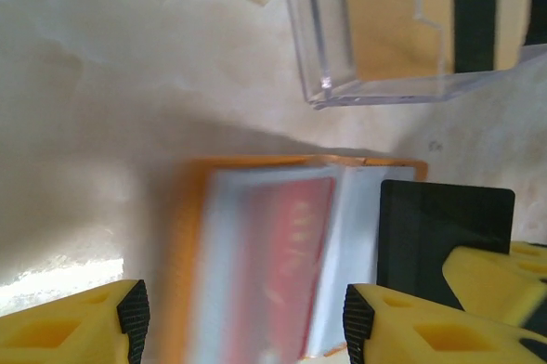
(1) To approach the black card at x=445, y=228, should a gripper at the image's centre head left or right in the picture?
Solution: right
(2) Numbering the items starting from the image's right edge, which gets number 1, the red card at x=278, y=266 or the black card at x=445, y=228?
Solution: the black card
